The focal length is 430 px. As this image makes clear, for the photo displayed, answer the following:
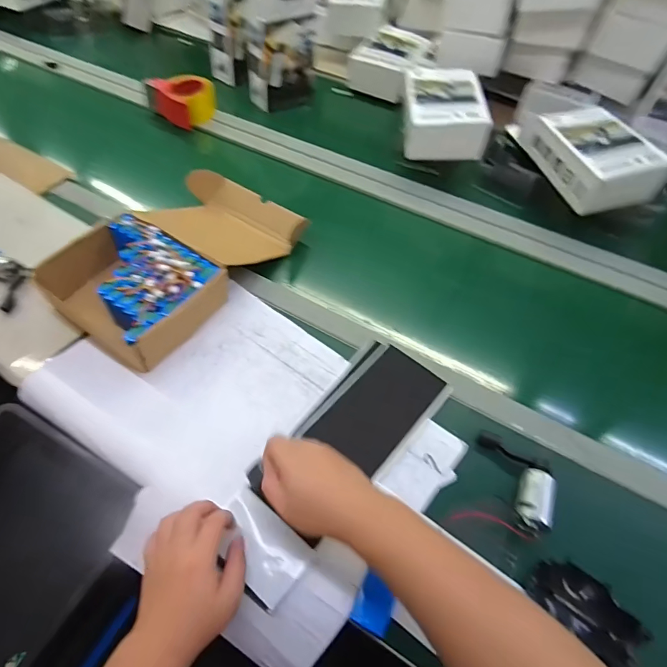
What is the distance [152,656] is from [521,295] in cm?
117.6

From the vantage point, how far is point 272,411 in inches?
21.40

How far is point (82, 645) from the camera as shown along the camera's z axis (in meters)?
0.46

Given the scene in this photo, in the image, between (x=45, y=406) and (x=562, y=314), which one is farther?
(x=562, y=314)

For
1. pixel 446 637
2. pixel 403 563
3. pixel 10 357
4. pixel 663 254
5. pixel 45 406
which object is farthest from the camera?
pixel 663 254

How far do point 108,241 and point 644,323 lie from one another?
3.331ft

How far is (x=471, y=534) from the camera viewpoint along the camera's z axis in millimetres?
481

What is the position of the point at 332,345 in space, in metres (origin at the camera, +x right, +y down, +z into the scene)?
(-0.005, 0.020, 0.620)

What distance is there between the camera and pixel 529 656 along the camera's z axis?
29.1 centimetres

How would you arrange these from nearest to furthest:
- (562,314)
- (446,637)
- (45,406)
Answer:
(446,637), (45,406), (562,314)

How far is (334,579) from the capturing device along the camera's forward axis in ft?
1.40

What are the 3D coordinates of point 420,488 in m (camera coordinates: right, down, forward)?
(0.100, 0.184, 0.502)

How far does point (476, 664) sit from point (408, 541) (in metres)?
0.09

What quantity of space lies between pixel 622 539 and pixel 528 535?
6.09 inches

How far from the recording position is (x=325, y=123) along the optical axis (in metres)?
1.15

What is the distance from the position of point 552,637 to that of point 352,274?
1.29 m

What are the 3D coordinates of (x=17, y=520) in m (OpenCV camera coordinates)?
(-0.425, 0.252, 0.520)

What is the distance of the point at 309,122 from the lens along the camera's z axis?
1.17 meters

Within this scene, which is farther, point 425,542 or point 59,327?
point 59,327

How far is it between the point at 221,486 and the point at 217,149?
1.08m

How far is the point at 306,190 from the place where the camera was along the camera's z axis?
140.2 centimetres

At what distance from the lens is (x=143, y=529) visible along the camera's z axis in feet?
1.48
